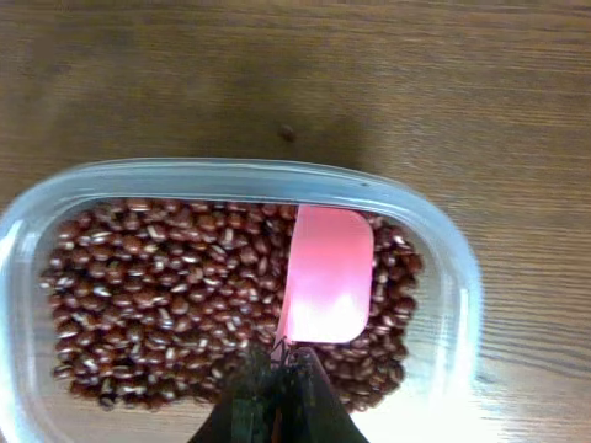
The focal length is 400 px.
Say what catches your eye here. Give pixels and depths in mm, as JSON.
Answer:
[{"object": "pink spoon", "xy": [326, 273], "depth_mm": 115}]

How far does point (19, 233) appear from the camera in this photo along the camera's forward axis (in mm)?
121

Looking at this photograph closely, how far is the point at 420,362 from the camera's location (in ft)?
0.503

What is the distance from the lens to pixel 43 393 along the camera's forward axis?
0.140m

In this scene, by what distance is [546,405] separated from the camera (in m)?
0.217

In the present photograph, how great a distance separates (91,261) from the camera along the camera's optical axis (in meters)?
0.144

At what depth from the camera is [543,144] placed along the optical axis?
19.3 centimetres

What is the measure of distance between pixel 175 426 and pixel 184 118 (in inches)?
6.41

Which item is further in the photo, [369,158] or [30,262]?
[369,158]

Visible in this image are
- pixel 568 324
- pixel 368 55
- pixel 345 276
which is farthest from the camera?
pixel 568 324

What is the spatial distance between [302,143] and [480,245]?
4.04 inches

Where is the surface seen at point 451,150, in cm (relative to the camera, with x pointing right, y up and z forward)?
(7.5, 3.4, 19.3)

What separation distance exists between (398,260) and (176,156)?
4.44 inches

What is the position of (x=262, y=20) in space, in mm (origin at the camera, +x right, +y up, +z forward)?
(-15, 92, 181)

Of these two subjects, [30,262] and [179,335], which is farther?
[179,335]

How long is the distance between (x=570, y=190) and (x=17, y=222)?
9.21 inches

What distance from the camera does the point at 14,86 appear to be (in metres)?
0.184

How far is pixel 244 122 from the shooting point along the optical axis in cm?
18.9
